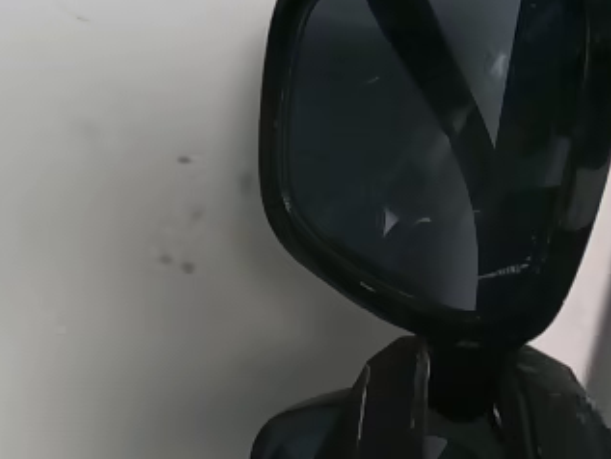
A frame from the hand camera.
(1) What's the length of the vector from the surface at [68, 64] to the black sunglasses at pixel [453, 124]?
Solution: approximately 76 mm
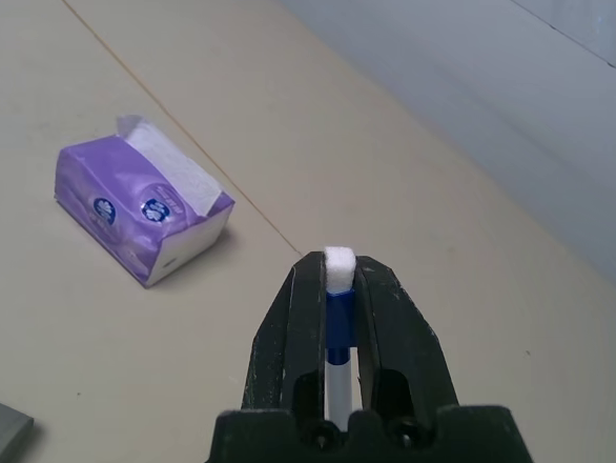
(2) What's the length of the vector from the surface at [496, 17] to the white marker pen at pixel [333, 330]?
Solution: approximately 1305 mm
